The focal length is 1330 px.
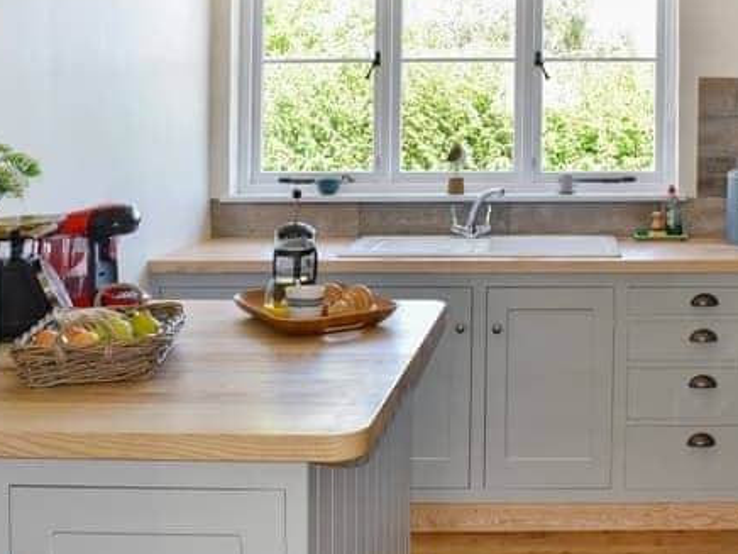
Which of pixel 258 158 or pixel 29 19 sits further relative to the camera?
pixel 258 158

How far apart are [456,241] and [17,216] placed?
205 centimetres

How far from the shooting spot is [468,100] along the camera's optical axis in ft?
16.2

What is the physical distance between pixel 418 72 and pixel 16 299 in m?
2.69

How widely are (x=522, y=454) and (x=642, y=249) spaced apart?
31.9 inches

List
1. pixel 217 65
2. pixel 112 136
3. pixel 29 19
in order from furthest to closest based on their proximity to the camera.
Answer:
pixel 217 65 > pixel 112 136 > pixel 29 19

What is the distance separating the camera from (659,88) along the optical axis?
489 cm

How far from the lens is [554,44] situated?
4.90m

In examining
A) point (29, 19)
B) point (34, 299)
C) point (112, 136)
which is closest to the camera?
point (34, 299)

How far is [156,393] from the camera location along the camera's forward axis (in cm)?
211

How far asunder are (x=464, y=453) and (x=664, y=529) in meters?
0.70

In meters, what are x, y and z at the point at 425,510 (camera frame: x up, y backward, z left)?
(-0.75, -4.26, -0.18)

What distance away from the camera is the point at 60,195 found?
3.28m

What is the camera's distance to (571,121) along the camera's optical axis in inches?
194

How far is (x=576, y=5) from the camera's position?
16.0ft

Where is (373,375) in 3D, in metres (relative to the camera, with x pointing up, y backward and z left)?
(-0.17, -2.26, -0.01)

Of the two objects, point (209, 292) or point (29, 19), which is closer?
point (29, 19)

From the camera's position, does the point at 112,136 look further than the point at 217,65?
No

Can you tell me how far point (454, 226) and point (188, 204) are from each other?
3.10 feet

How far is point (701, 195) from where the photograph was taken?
481 cm

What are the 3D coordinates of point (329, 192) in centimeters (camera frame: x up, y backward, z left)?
(31, -487, 15)

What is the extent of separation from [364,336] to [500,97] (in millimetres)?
2451

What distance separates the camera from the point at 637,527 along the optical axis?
4.27 metres
